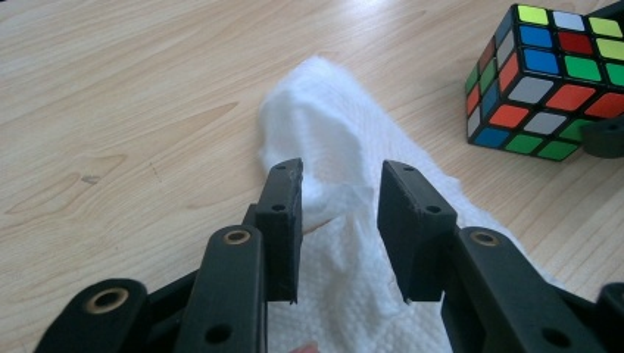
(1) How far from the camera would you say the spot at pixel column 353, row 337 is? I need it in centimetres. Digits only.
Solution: 13.4
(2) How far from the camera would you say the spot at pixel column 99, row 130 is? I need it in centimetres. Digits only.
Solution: 19.1
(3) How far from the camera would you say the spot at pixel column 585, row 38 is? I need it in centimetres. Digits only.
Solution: 15.7
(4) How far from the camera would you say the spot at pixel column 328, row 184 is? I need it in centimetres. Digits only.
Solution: 17.1
